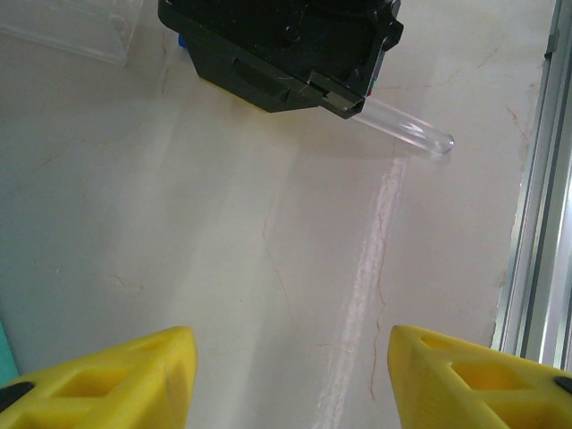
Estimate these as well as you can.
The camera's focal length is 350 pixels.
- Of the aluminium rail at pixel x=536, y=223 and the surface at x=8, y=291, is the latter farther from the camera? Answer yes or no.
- No
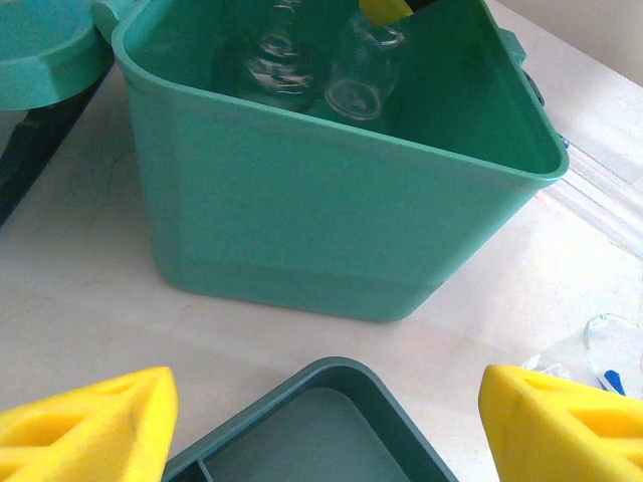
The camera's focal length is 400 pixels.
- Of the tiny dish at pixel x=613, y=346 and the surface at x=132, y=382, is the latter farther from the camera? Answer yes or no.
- No
